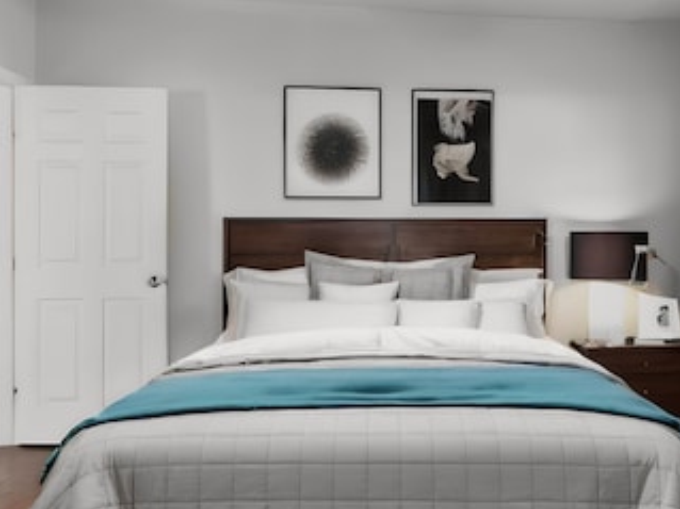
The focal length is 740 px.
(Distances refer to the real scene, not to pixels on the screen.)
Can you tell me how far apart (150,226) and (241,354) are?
4.79 ft

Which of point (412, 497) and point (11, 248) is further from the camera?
point (11, 248)

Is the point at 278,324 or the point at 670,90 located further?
the point at 670,90

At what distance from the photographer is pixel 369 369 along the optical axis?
2942 millimetres

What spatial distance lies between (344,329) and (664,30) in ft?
9.56

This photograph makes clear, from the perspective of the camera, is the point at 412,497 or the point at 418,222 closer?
the point at 412,497

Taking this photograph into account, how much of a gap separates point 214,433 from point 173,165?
8.59 feet

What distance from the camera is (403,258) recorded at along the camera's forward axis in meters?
4.48

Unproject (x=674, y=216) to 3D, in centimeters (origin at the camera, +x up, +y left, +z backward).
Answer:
(25, -215, -460)

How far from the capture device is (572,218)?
4.59 metres

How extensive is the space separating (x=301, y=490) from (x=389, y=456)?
0.27 metres

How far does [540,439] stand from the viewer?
217 cm

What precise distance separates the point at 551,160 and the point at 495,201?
0.44m

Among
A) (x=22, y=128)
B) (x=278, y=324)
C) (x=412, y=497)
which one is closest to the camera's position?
(x=412, y=497)

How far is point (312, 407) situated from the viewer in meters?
2.37

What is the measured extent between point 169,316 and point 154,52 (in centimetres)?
158

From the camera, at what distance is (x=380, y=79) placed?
4570 millimetres

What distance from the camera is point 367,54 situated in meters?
4.56

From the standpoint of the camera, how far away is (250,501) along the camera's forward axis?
219 centimetres

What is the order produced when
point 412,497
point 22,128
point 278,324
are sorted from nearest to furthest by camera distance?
point 412,497
point 278,324
point 22,128

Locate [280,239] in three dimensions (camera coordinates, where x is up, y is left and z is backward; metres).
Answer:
(0.09, 0.35, -4.50)

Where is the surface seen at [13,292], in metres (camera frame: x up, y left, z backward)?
(-0.22, 1.81, -4.34)

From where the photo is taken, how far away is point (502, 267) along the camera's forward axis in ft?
14.8
